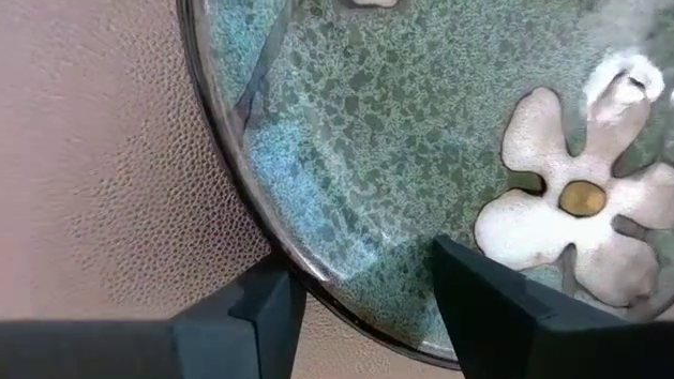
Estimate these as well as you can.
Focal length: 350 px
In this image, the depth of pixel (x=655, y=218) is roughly 11.2 cm.
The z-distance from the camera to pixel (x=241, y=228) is 9.1 cm.
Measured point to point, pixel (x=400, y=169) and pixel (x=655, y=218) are 8.9 cm apart.
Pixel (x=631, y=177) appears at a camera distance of 11.0 cm.
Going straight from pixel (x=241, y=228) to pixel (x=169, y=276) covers 2.2 cm.
